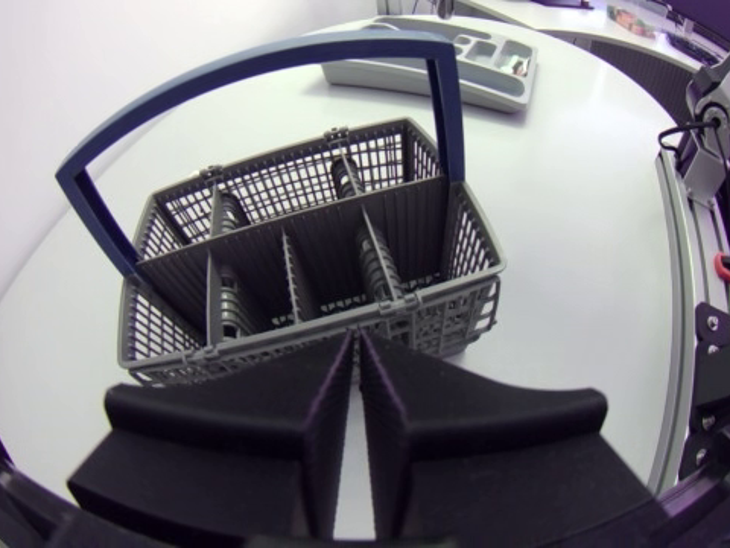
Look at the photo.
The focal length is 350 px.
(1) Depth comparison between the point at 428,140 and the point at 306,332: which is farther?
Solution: the point at 428,140
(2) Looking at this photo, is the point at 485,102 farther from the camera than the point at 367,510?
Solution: yes
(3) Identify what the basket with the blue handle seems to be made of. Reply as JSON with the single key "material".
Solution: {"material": "plastic"}
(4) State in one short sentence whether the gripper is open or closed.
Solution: The gripper is closed or nearly closed, with only a narrow gap between its fingers.
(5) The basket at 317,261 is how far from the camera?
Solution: 0.226m
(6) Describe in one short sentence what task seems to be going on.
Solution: The gripper seems to be handling or reaching for a gray cutlery basket on a white table.
